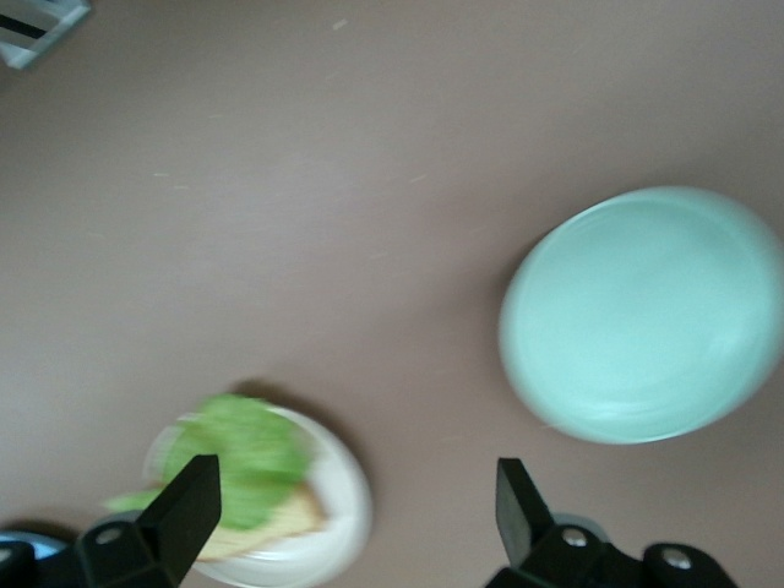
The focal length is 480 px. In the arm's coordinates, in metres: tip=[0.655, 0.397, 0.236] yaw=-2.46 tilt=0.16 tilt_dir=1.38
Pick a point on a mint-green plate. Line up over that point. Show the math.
Mint-green plate: pixel (643, 317)
Spot straight below the gripper: (414, 305)
Gap right in the picture: about 0.183 m
Gap up in the picture: about -0.005 m
Picture right, in the arm's axes = (cos(yaw), sin(yaw)) = (cos(-2.46), sin(-2.46)) = (-0.777, -0.630)
Picture up, in the arm's axes = (-sin(yaw), cos(yaw)) = (0.630, -0.777)
Move = gap right * picture right + gap up * picture up = 0.183 * (-0.777, -0.630) + (-0.005) * (0.630, -0.777) = (-0.145, -0.111) m
New position = tip + move = (0.655, 0.397) + (-0.145, -0.111) = (0.510, 0.286) m
Length of the move = sqrt((-0.145)^2 + (-0.111)^2) = 0.183 m
Lined up already (within 0.02 m)? 0.183 >= 0.02, so no
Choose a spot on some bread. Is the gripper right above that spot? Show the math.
Bread: pixel (298, 515)
Spot straight below the gripper: (414, 305)
Gap right in the picture: about -0.107 m
Gap up in the picture: about -0.198 m
Picture right, in the arm's axes = (cos(yaw), sin(yaw)) = (cos(-2.46), sin(-2.46)) = (-0.777, -0.630)
Picture up, in the arm's axes = (-sin(yaw), cos(yaw)) = (0.630, -0.777)
Move = gap right * picture right + gap up * picture up = -0.107 * (-0.777, -0.630) + (-0.198) * (0.630, -0.777) = (-0.042, 0.221) m
New position = tip + move = (0.655, 0.397) + (-0.042, 0.221) = (0.613, 0.618) m
Length of the move = sqrt((-0.042)^2 + 0.221^2) = 0.225 m
Lined up (within 0.02 m)? 0.225 >= 0.02, so no
